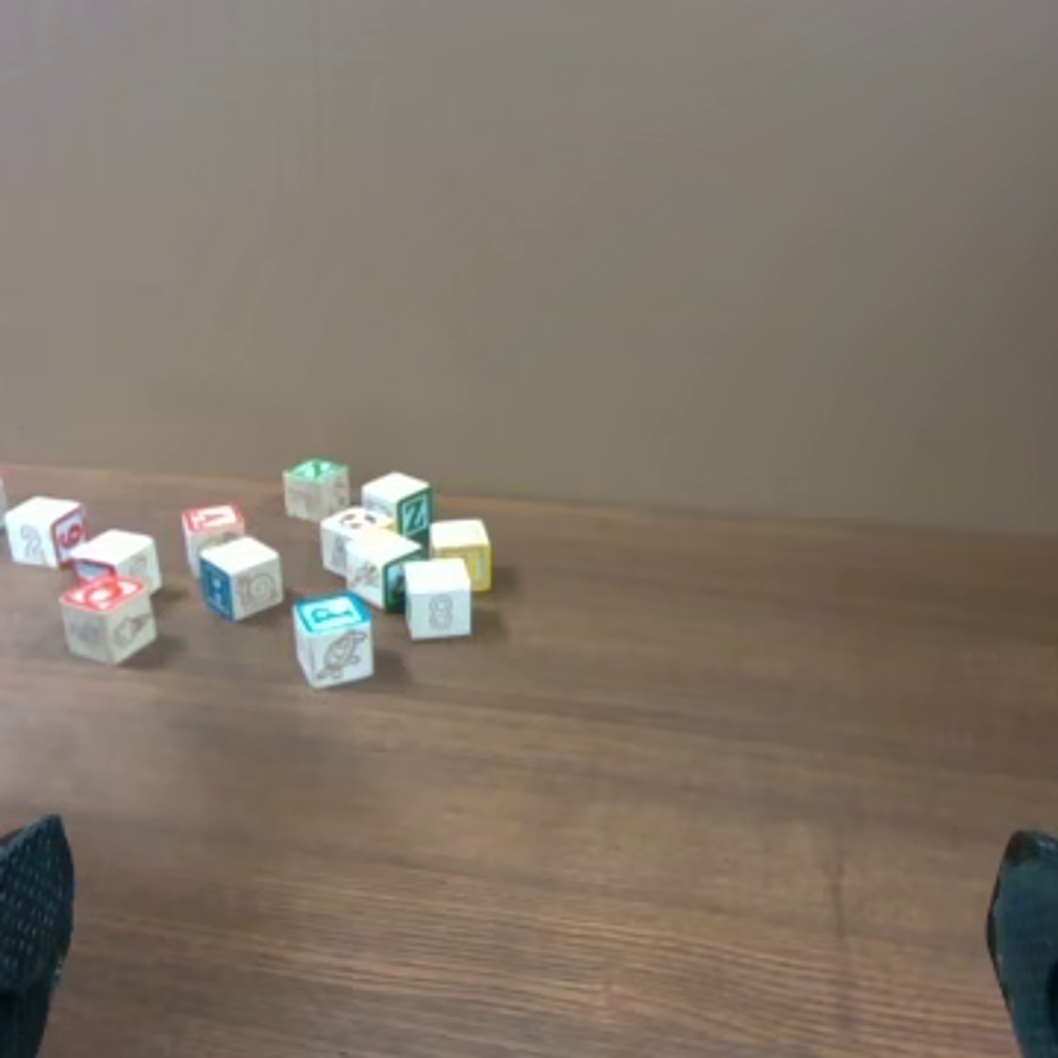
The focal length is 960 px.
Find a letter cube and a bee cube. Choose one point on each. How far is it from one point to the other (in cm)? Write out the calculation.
Letter cube: at (242, 589), depth ≈ 48.2 cm
Bee cube: at (433, 577), depth ≈ 47.0 cm
Gap across the image ≈ 9.8 cm
Depth gap = 48.2 - 47.0 = 1.2 cm
Straight-line distance = √(gap across the image² + depth gap²) = √(9.8² + 1.2²) = 9.9 cm
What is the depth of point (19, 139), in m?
0.586
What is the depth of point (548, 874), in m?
0.337
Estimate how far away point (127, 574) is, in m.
0.482
